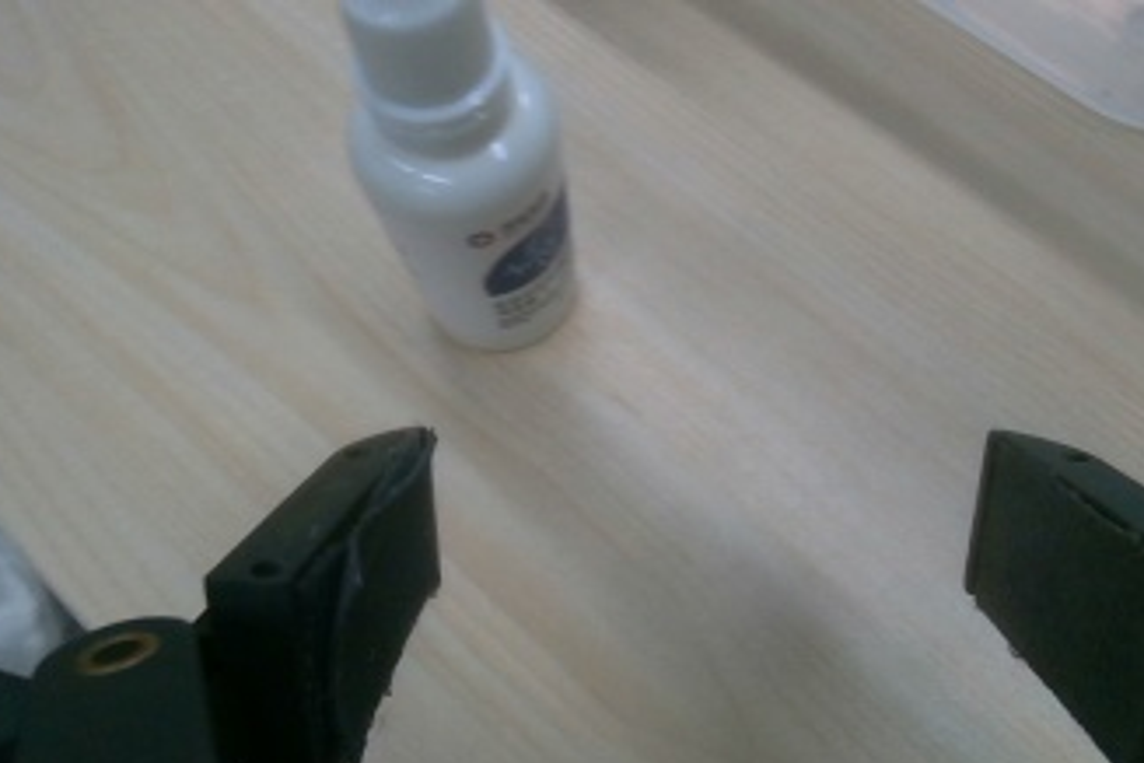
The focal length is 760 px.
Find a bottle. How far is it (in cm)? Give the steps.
Position in the image: (470, 194)
Endpoints: (360, 182), (562, 160)
Size in pixels = √((562 − 360)² + (182 − 160)²) = 203 px
Actual size ≈ 2.8 cm
Distance = focal length × actual size ÷ size in pixels = 760 × 2.8 ÷ 203 = 10.5 cm
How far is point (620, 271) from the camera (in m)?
0.154
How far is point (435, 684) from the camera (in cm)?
13.1
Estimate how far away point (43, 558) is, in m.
0.137
